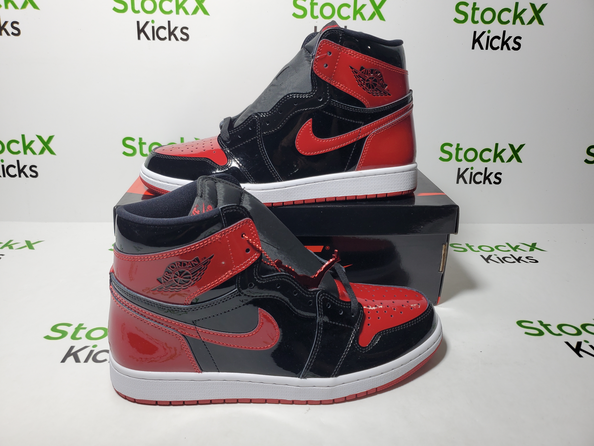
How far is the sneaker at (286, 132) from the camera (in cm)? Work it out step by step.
Opposite edges: (140, 167), (415, 147)
Real span across the view ≈ 28.5 cm
Span in the image = √((415 − 140)² + (167 − 147)²) = 276 px
Focal length ≈ 450 px
Depth = focal length × real span ÷ span in the image = 450 × 28.5 ÷ 276 = 46.5 cm
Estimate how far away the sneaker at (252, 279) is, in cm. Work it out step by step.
Opposite edges: (109, 321), (439, 321)
Real span across the view ≈ 28.5 cm
Span in the image = 439 − 109 = 330 px
Depth = focal length × real span ÷ span in the image = 450 × 28.5 ÷ 330 = 38.9 cm
